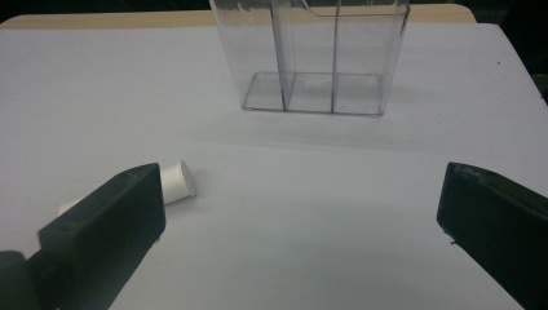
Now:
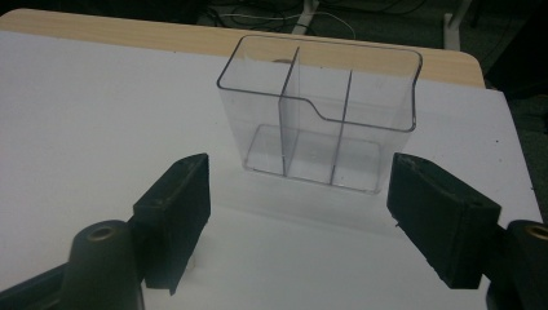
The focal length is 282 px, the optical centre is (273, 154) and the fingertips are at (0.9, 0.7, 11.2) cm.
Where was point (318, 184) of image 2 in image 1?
[320, 114]
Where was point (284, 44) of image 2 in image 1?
out of view
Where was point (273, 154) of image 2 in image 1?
[272, 94]
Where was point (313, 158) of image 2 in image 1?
[312, 93]
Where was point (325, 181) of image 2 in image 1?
[326, 110]
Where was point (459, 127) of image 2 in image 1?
[456, 55]
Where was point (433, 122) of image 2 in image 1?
[429, 54]
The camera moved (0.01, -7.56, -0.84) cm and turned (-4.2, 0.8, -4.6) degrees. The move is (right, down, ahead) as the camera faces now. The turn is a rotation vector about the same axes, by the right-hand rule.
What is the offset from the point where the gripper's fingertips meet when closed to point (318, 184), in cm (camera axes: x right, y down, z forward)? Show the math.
Same point in image 1: (320, 114)
Lens distortion: small
With the camera's turn undone = (320, 114) rotated by (4.2, -0.8, 4.6) degrees = (320, 97)
Shift in y = 97 − 184 = -87 px
Pixels from centre = 97 − 154 = -57 px
Depth = (focal length × move down − pixels from centre × move ahead) / shift = (282 × (-7.56) − (-57) × (-0.84)) / (-87) = (-2131.92 − 47.88) / (-87) = -2179.8 / (-87) = 25.1 cm
Right of the camera = (x − centre x) × depth / focal length = (318 − 273) × 25.1 / 282 = 4.0 cm
Down from the camera = (y − centre y) × depth / focal length = (184 − 154) × 25.1 / 282 = 2.7 cm
From the fingertips = (right, down, depth) − fingertips = (4.0, 2.7, 25.1) − (0.9, 0.7, 11.2) = (3.1, 2.0, 13.9) cm
If I closed now, would that point be between the fingertips? no
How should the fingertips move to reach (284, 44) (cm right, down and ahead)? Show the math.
Same point in image 1: out of view, so can't triangulate
Depth ≈ 20.7 cm
Right of the camera = (x − centre x) × depth / focal length = (284 − 273) × 20.7 / 282 = 0.8 cm
Down from the camera = (y − centre y) × depth / focal length = (44 − 154) × 20.7 / 282 = -8.1 cm
From the fingertips = (right, down, depth) − fingertips = (0.8, -8.1, 20.7) − (0.9, 0.7, 11.2) = (-0.1, -8.8, 9.5) cm
If I closed now, would that point be between the fingertips? no
